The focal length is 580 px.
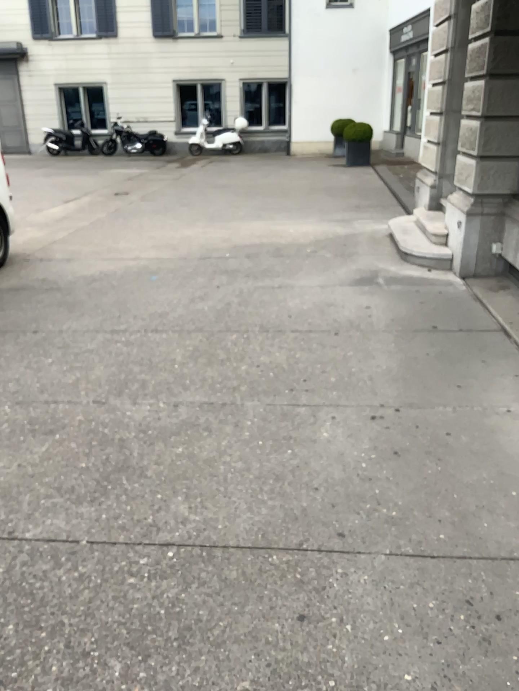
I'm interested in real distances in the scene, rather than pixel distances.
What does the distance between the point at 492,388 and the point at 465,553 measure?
1.43 m

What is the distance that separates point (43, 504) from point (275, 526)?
1004 millimetres

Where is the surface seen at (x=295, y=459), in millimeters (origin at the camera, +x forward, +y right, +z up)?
(2719, 169, -566)

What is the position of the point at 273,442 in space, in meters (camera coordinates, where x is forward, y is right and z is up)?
(2.86, 0.07, -0.52)

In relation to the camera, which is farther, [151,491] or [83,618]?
[151,491]

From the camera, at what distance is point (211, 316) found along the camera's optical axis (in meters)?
4.66

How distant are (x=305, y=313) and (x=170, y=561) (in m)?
2.79

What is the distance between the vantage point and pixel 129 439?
2.94m

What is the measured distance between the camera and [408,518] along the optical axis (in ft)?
7.52

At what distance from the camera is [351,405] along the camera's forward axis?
10.5 ft

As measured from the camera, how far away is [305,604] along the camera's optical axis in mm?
1905

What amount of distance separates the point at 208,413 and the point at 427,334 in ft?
5.92

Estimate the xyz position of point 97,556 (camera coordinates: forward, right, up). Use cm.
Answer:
(216, -60, -81)

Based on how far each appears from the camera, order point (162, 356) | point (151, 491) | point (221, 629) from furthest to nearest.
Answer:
point (162, 356) > point (151, 491) > point (221, 629)

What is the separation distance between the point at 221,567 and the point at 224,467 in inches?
25.0

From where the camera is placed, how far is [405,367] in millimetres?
3639

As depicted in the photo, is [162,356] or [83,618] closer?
[83,618]

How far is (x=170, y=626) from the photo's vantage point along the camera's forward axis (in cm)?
186

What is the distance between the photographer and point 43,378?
3701mm

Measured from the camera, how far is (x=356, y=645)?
1.75 meters

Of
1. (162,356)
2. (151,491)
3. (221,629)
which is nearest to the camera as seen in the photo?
(221,629)

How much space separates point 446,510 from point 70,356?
271cm
